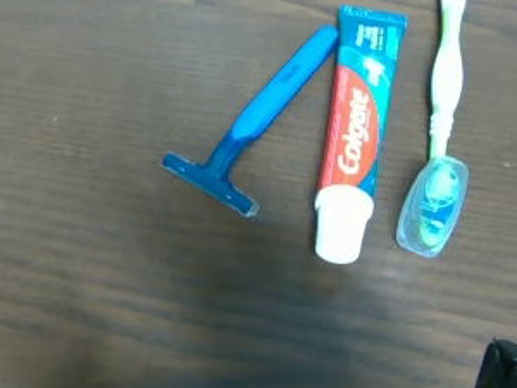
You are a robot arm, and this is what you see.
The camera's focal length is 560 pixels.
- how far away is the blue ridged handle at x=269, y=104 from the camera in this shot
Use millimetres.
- approx. 238 mm
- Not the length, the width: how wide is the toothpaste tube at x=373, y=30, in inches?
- approx. 0.8 in
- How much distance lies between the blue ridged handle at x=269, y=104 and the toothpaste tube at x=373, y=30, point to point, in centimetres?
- approx. 7.5 cm
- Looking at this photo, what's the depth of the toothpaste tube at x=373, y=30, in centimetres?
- approx. 27.1 cm
